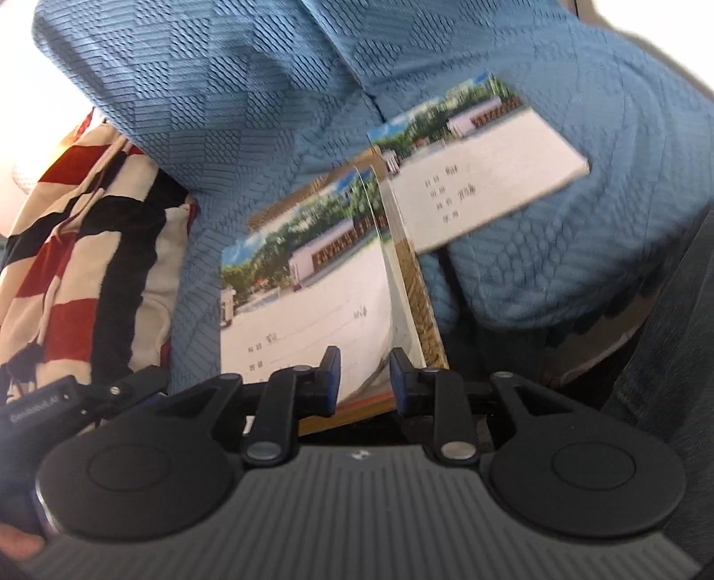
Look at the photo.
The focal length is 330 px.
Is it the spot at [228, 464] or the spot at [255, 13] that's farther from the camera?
the spot at [255, 13]
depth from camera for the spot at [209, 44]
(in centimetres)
32.5 cm
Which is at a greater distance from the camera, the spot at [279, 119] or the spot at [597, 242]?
the spot at [279, 119]
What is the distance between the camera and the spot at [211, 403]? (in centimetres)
7.3 cm
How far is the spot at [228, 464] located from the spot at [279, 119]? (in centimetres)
49.8 cm
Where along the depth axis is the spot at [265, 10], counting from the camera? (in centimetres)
30.8 cm
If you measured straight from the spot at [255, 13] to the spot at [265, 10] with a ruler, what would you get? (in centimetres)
1.4 cm
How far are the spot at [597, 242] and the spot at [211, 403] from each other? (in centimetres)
27.8 cm
